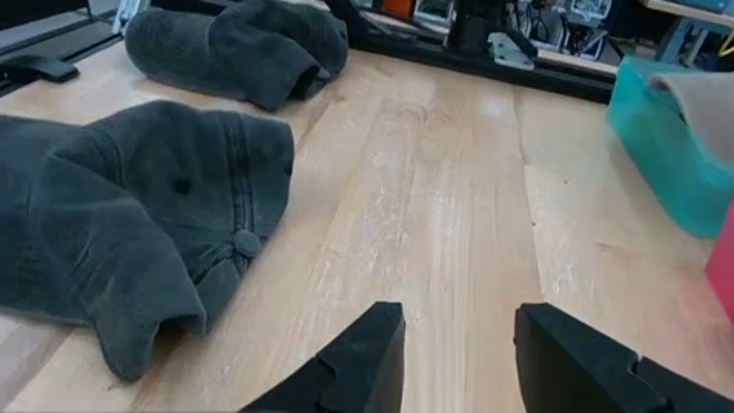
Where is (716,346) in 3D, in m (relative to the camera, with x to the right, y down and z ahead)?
(0.214, 0.085, 0.283)

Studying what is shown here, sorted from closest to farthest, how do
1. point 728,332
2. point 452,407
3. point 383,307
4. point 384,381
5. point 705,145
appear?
point 384,381
point 383,307
point 452,407
point 728,332
point 705,145

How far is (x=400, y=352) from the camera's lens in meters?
0.089

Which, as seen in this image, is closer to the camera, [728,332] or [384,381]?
[384,381]

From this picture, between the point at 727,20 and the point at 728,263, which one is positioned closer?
the point at 728,263

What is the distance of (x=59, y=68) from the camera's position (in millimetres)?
457

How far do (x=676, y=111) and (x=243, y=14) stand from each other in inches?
16.20

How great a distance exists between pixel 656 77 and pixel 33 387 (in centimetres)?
52.2

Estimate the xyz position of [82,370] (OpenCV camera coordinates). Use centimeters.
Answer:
(-12.5, 7.2, 22.8)

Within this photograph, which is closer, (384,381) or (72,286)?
(384,381)

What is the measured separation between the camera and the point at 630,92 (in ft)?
1.715

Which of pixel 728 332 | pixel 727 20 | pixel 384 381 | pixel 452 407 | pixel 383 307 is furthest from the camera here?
pixel 727 20

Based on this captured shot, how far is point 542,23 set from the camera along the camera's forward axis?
2.002m

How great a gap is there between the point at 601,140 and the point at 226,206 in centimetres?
39.1

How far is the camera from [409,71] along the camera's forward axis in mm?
602

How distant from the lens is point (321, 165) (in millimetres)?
398

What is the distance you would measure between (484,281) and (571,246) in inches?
3.48

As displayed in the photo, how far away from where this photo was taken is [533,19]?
202.6cm

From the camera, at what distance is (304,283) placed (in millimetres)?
288

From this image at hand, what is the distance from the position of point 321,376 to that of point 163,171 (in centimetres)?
27.5

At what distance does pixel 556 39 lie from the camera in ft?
6.606

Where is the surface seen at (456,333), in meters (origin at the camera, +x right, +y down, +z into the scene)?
(0.050, 0.070, 0.269)

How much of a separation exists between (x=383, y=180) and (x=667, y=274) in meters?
0.219
